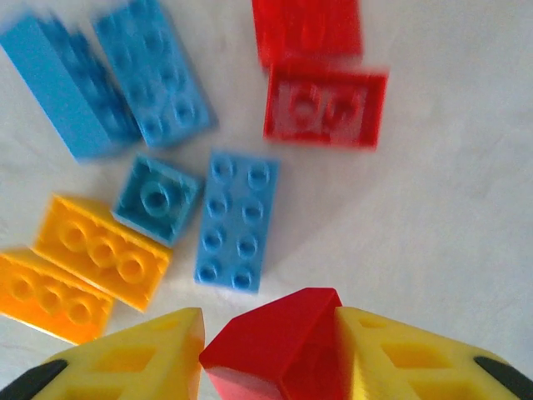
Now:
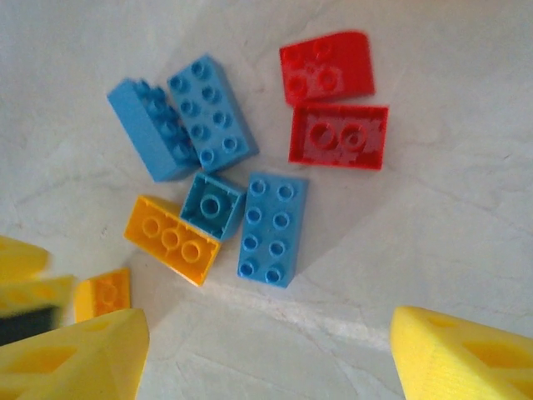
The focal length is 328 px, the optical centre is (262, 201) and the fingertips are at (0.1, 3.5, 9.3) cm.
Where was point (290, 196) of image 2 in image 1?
[264, 181]
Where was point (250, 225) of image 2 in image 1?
[212, 219]
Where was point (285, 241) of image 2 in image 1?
[257, 237]
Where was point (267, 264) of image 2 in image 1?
[235, 266]
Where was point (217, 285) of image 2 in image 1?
[166, 297]
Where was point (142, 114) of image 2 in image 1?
[56, 64]
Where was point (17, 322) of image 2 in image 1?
out of view
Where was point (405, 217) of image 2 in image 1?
[391, 205]
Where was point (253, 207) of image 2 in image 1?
[216, 197]
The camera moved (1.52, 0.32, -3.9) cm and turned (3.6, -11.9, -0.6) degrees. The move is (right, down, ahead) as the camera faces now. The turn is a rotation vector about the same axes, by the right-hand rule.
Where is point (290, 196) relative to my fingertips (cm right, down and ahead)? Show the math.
Same point in image 1: (264, 181)
Lens distortion: small
With the camera's turn undone = (264, 181) rotated by (-3.6, 11.9, 0.6) degrees = (333, 202)
Shift in x = 333 − 290 = 43 px
Pixels from centre = 333 − 262 = 71 px
Depth = (focal length × move right − pixels from centre × move ahead) / shift = (328 × 1.52 − 71 × (-3.9)) / 43 = (498.56 − (-276.9)) / 43 = 775.46 / 43 = 18.0 cm
Right of the camera = (x − centre x) × depth / focal length = (290 − 262) × 18.0 / 328 = 1.5 cm
Down from the camera = (y − centre y) × depth / focal length = (196 − 201) × 18.0 / 328 = -0.3 cm
From the fingertips = (right, down, depth) − fingertips = (1.5, -0.3, 18.0) − (0.1, 3.5, 9.3) = (1.4, -3.8, 8.7) cm
Would the fingertips close on that exact spot? no
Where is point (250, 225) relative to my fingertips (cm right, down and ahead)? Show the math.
Same point in image 1: (212, 219)
Lens distortion: small
With the camera's turn undone = (212, 219) rotated by (-3.6, 11.9, 0.6) degrees = (280, 239)
Shift in x = 280 − 250 = 30 px
Pixels from centre = 280 − 262 = 18 px
Depth = (focal length × move right − pixels from centre × move ahead) / shift = (328 × 1.52 − 18 × (-3.9)) / 30 = (498.56 − (-70.2)) / 30 = 568.76 / 30 = 19.0 cm
Right of the camera = (x − centre x) × depth / focal length = (250 − 262) × 19.0 / 328 = -0.7 cm
Down from the camera = (y − centre y) × depth / focal length = (225 − 201) × 19.0 / 328 = 1.4 cm
From the fingertips = (right, down, depth) − fingertips = (-0.7, 1.4, 19.0) − (0.1, 3.5, 9.3) = (-0.8, -2.1, 9.7) cm
Would the fingertips close on that exact spot? no
